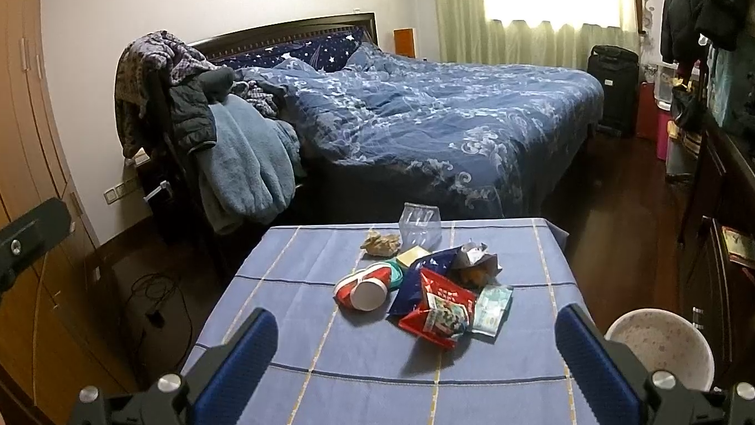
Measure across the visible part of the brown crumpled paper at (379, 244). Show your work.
True size ~ 6.5 cm
Endpoints: (363, 242), (400, 247)
Size in pixels = sqrt((400 - 363)**2 + (247 - 242)**2) = 37 px
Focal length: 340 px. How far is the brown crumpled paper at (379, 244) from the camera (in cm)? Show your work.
Depth = focal length * true size / size in pixels = 340 * 6.5 / 37 = 59.7 cm
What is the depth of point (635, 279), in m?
1.13
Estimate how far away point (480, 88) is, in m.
1.51
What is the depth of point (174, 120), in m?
0.68
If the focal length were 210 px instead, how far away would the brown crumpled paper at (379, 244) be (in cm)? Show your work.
Depth = focal length * true size / size in pixels = 210 * 6.5 / 37 = 36.9 cm
